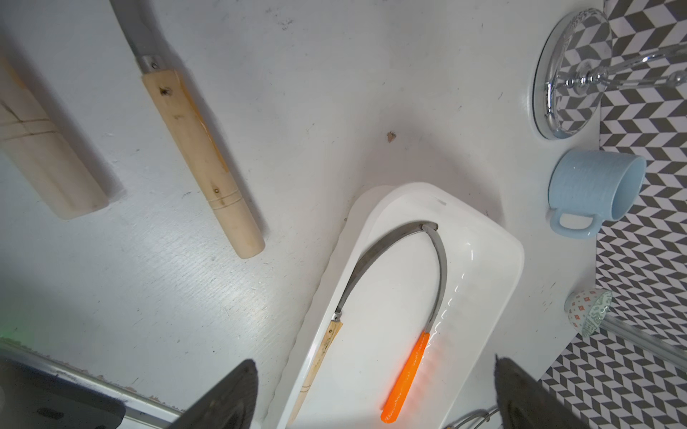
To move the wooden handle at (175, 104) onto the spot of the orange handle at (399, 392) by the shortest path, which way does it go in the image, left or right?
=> right
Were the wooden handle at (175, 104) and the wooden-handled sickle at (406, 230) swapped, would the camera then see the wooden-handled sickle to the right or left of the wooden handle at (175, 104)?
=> left
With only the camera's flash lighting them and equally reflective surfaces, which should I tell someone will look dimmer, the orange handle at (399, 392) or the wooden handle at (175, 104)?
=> the orange handle
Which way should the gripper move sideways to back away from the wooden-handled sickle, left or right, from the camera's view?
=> left
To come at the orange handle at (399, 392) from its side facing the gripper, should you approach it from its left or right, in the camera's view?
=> left
